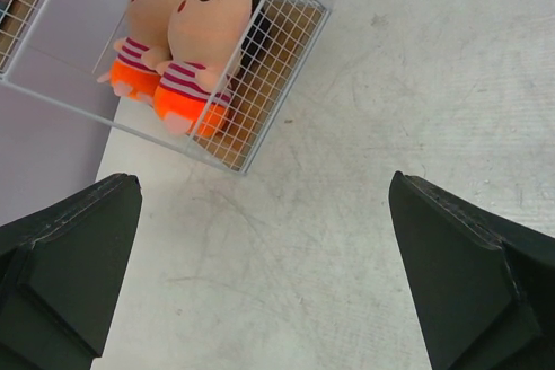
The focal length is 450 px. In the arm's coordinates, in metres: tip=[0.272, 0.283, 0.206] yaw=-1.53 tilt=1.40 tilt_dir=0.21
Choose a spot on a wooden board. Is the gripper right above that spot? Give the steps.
Wooden board: pixel (296, 23)
Spot straight below the gripper: (484, 257)
Offset right in the picture ~ -0.121 m
Offset up in the picture ~ 0.237 m
Picture right, in the arm's axes = (cos(yaw), sin(yaw)) = (cos(-1.53), sin(-1.53)) = (0.041, -0.999)
Picture up, in the arm's axes = (-sin(yaw), cos(yaw)) = (0.999, 0.041)
Move = offset right * picture right + offset up * picture up = -0.121 * (0.041, -0.999) + 0.237 * (0.999, 0.041) = (0.232, 0.131) m
Target = tip + move = (0.272, 0.283) + (0.232, 0.131) = (0.504, 0.414) m
Distance to move = sqrt(0.232**2 + 0.131**2) = 0.266 m
Lined up (within 0.02 m)? 0.266 >= 0.02, so no
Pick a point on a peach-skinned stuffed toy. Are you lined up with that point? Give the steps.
Peach-skinned stuffed toy: pixel (133, 78)
Spot straight below the gripper: (484, 257)
Offset right in the picture ~ -0.349 m
Offset up in the picture ~ 0.249 m
Picture right, in the arm's axes = (cos(yaw), sin(yaw)) = (cos(-1.53), sin(-1.53)) = (0.041, -0.999)
Picture up, in the arm's axes = (-sin(yaw), cos(yaw)) = (0.999, 0.041)
Move = offset right * picture right + offset up * picture up = -0.349 * (0.041, -0.999) + 0.249 * (0.999, 0.041) = (0.234, 0.359) m
Target = tip + move = (0.272, 0.283) + (0.234, 0.359) = (0.506, 0.642) m
Distance to move = sqrt(0.234**2 + 0.359**2) = 0.429 m
Lined up (within 0.02 m)? 0.429 >= 0.02, so no
